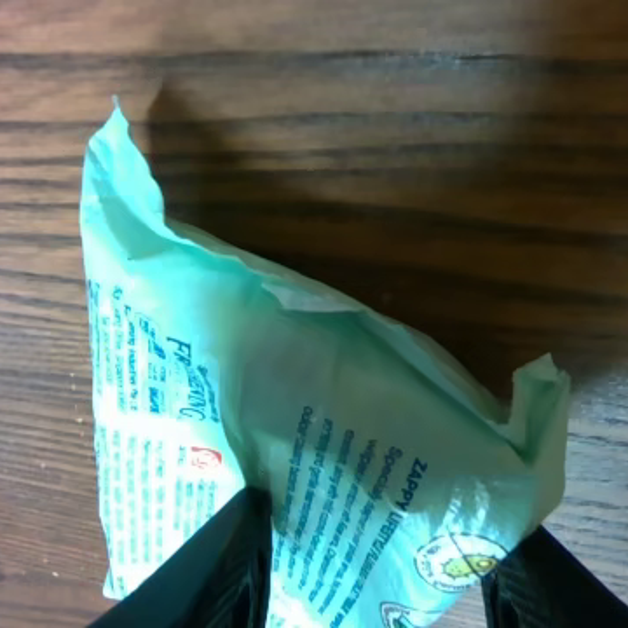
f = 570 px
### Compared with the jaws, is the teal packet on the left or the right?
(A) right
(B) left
B

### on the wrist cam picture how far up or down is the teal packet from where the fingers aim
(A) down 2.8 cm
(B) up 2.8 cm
B

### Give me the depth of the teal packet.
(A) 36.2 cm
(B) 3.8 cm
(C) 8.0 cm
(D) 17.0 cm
C

